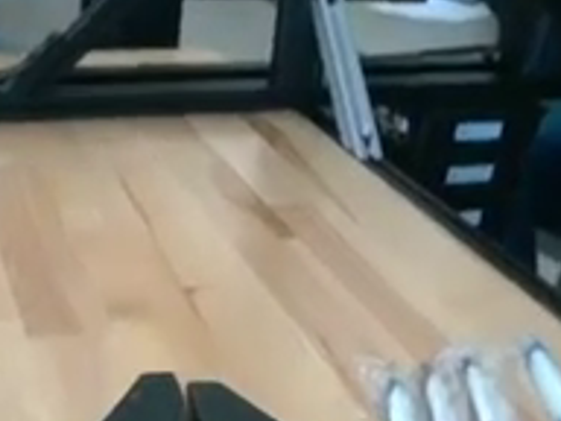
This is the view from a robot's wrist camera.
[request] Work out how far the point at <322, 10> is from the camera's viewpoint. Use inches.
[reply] Roughly 30.2 inches.
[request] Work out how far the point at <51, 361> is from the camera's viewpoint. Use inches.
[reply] Roughly 17.7 inches.
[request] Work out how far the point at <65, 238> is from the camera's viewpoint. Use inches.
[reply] Roughly 22.4 inches.
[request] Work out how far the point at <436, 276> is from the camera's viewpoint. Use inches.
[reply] Roughly 22.9 inches.
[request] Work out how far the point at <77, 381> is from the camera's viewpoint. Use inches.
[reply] Roughly 17.3 inches.
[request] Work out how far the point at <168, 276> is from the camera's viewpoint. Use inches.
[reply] Roughly 21.2 inches.
